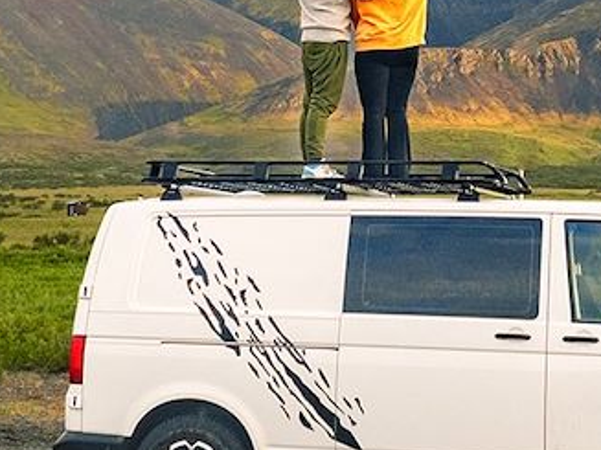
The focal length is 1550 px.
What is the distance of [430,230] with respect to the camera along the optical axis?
964cm

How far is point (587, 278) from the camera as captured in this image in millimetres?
9420

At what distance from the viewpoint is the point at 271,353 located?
977 centimetres

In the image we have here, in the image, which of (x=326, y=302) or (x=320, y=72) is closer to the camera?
(x=326, y=302)

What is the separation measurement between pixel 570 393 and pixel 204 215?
2.64 meters

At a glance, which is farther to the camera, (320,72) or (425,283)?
(320,72)

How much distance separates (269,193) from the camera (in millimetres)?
10214

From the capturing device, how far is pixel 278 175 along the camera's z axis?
10.4m

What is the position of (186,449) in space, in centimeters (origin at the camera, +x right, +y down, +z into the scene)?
(-71, 141, 990)

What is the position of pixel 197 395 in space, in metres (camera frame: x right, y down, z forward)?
(-0.64, 1.07, 9.87)

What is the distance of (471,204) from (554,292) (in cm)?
77

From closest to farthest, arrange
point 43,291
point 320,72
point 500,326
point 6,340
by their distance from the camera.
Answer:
point 500,326
point 320,72
point 6,340
point 43,291

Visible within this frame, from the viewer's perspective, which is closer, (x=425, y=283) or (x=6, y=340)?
(x=425, y=283)

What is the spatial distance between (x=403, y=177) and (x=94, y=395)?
2.41 metres

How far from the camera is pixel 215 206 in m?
10.1

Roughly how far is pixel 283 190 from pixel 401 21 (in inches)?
83.7

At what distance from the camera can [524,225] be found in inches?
374

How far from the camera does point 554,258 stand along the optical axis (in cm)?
941

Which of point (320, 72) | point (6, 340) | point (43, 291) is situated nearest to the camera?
point (320, 72)

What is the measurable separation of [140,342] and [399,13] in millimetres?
3306

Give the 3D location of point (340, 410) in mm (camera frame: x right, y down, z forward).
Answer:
(251, 1145, 9596)

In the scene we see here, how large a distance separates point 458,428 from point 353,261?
4.07ft

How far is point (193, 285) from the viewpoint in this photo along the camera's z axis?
9994 millimetres
